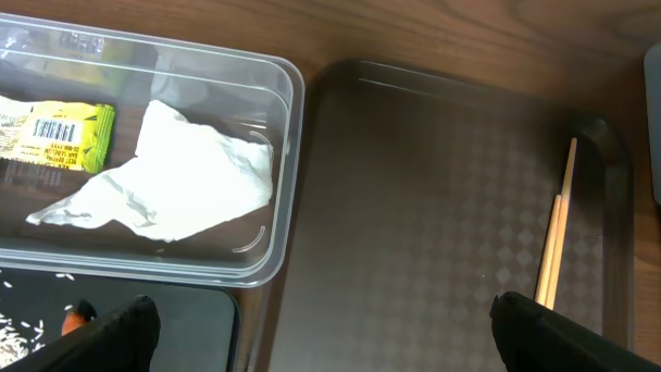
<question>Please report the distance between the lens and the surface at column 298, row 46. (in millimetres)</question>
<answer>Roughly 316 millimeters.</answer>
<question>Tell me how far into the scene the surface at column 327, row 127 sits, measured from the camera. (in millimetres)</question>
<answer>Roughly 303 millimeters.</answer>
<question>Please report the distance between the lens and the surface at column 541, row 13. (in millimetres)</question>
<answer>Roughly 356 millimeters.</answer>
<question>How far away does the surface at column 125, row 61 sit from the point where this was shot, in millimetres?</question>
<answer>Roughly 224 millimeters.</answer>
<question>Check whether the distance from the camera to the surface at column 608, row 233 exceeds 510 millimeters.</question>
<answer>No.</answer>
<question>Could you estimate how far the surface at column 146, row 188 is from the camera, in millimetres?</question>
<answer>Roughly 260 millimeters.</answer>
